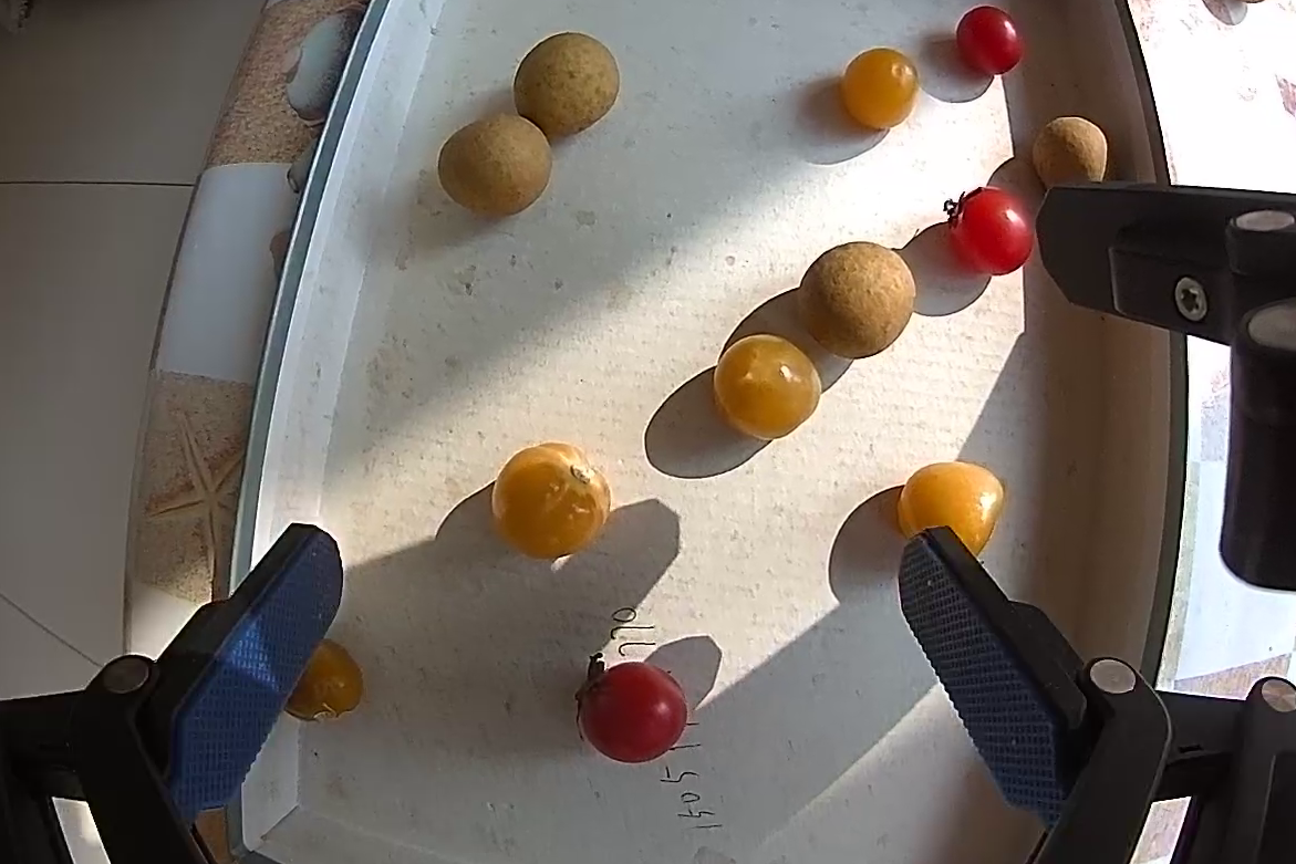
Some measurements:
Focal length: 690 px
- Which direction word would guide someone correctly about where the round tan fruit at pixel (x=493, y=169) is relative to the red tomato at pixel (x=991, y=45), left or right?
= left
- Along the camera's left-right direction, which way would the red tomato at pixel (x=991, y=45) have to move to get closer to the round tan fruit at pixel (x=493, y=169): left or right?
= left
